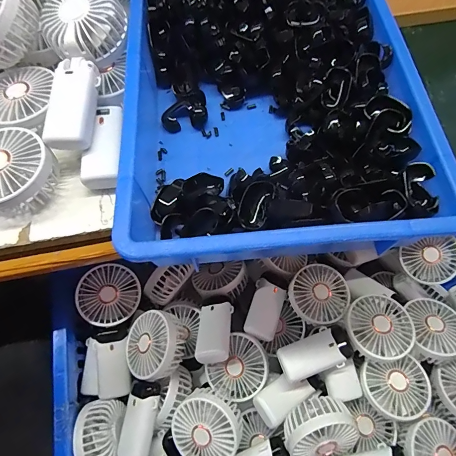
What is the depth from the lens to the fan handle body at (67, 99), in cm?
34.3
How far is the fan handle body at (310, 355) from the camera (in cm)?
45.2
